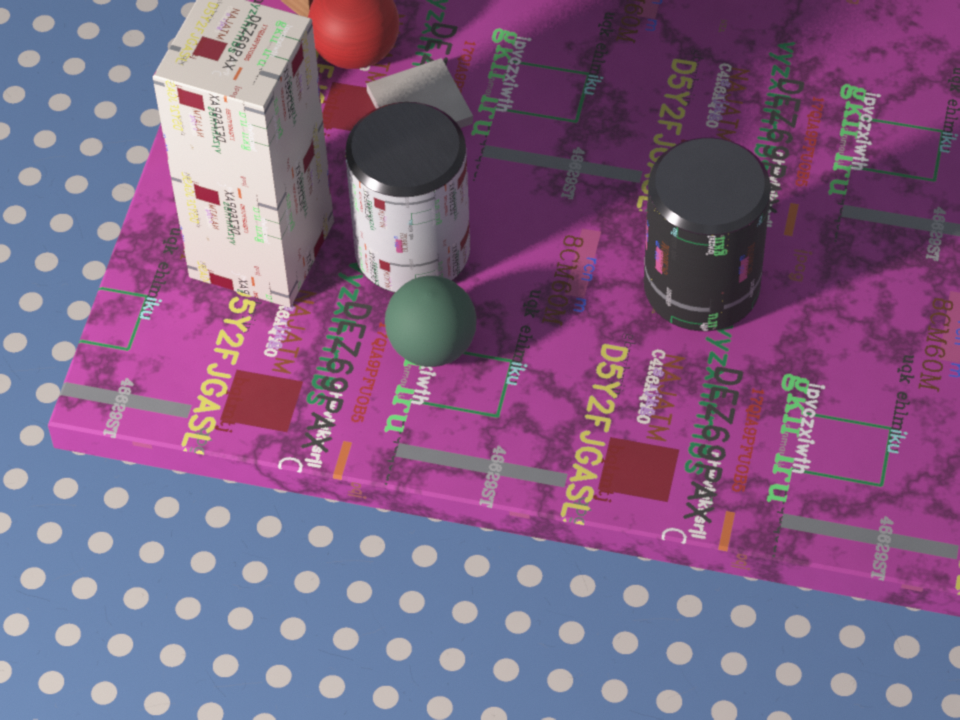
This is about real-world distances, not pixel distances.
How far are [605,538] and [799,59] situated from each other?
0.39m

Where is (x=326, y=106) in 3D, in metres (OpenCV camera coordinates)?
(-0.103, -0.169, 1.861)

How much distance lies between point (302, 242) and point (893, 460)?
0.39 meters

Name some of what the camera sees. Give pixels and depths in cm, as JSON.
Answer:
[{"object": "box", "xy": [246, 146], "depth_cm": 164.0}, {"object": "can", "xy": [408, 194], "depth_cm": 168.3}]

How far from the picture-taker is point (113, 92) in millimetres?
2982

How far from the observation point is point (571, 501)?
168.4cm

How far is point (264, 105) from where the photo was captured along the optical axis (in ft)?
5.26

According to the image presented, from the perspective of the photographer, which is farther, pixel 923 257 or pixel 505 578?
pixel 505 578

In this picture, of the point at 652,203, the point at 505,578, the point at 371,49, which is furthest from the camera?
the point at 505,578

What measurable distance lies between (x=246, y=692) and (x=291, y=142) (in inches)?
39.75

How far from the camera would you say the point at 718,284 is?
170.6 cm

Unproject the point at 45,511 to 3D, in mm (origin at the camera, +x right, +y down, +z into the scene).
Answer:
(-420, 146, 2690)

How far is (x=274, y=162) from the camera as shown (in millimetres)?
1651

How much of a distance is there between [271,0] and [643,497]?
470mm

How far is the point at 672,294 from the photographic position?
1.73 m

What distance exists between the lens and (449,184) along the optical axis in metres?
1.69

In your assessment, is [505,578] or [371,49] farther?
[505,578]

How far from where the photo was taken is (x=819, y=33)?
188.7cm
